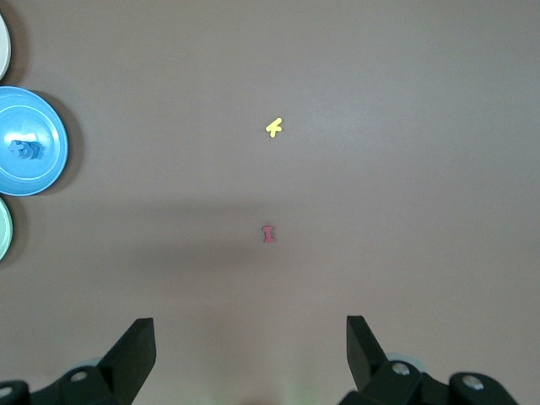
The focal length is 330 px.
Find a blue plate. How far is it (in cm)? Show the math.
Location: (32, 131)
Endpoints: (33, 94), (33, 193)
Apparent span = 193 - 94 = 99 px
Real span ≈ 18.3 cm
Distance from the camera = focal length × real span / apparent span = 330 × 18.3 / 99 = 61.0 cm
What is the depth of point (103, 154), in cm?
62.1
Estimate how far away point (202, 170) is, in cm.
62.1
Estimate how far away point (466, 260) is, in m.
0.633
